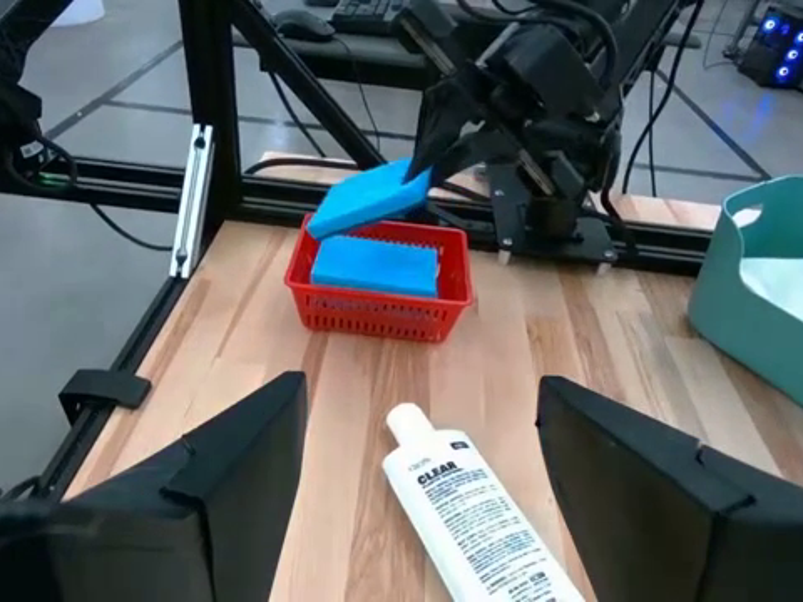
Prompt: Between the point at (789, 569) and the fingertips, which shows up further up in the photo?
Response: the fingertips

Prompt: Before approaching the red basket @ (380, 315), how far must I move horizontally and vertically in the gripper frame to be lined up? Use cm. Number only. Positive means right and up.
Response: -0.4, -11.3

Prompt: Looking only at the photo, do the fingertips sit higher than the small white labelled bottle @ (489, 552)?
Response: yes

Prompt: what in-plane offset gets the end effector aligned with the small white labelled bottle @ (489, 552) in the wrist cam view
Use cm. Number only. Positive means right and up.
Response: +5.5, -18.1

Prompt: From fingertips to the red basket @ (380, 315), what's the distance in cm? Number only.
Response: 34.8

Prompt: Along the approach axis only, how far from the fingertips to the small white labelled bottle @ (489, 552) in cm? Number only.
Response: 14.0

